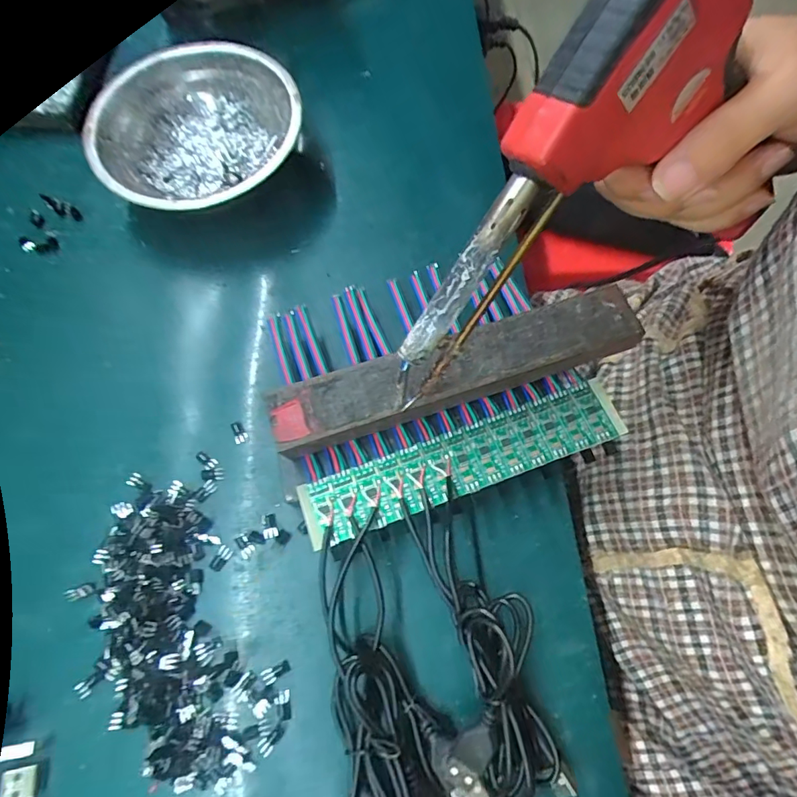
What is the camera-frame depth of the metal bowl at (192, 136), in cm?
31.4
